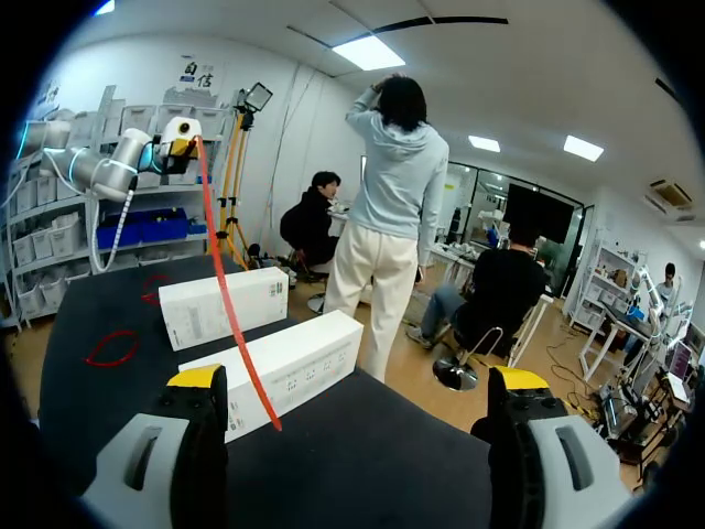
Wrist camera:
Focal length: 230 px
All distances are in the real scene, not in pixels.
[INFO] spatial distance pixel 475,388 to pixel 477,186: 5.17 m
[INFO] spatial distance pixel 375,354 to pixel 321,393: 0.77 m
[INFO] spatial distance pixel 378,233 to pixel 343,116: 2.88 m
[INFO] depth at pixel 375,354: 1.07 m
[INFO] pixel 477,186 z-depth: 5.03 m
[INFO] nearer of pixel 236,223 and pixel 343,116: pixel 236,223
